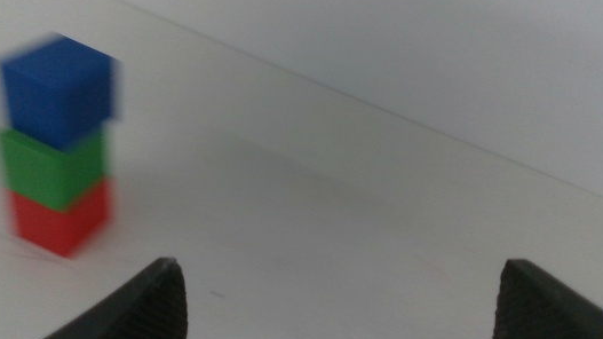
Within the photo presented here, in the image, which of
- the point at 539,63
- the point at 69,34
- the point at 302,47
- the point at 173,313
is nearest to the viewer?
the point at 173,313

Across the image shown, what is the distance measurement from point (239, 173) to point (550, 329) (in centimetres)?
41.8

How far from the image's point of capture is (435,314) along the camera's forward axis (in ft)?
1.413

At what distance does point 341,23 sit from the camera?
620 millimetres

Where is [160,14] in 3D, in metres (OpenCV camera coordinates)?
(-0.196, -0.216, 0.723)

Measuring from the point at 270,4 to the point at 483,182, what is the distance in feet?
1.101

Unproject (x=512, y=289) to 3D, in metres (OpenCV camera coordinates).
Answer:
(0.045, 0.026, 0.111)

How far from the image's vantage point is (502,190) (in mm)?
574

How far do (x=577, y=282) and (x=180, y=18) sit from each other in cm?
57.8

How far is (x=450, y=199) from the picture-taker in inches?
21.34

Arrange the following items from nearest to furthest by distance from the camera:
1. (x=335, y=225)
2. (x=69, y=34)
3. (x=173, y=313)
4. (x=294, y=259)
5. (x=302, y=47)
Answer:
(x=173, y=313) → (x=294, y=259) → (x=335, y=225) → (x=69, y=34) → (x=302, y=47)

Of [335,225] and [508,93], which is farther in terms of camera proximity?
[508,93]

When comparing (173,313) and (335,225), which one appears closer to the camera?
(173,313)

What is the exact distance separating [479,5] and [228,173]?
1.048ft

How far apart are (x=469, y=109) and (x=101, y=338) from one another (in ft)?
1.939

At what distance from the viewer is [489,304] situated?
452 mm

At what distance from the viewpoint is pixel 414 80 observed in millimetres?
625

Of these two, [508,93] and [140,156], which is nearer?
[140,156]

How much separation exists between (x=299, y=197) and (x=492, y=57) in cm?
27.3

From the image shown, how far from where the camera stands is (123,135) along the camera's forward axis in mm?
500

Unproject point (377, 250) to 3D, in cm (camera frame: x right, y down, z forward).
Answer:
(6.8, 7.3, 46.7)

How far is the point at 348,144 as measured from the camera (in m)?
0.568

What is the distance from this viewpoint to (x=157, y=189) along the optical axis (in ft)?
1.513
